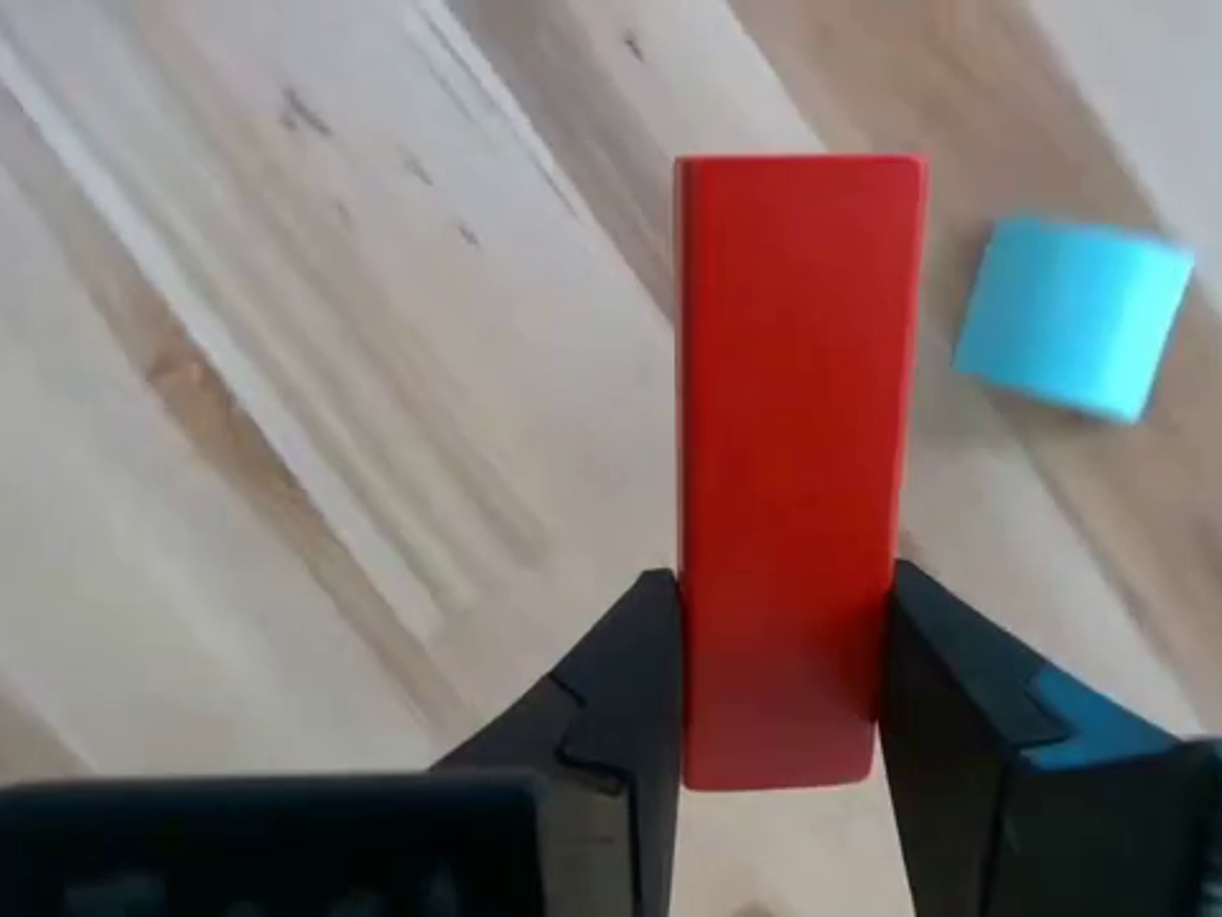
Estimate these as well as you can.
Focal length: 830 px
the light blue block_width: 35mm
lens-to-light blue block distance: 145mm
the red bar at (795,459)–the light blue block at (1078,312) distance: 87mm
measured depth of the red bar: 85mm
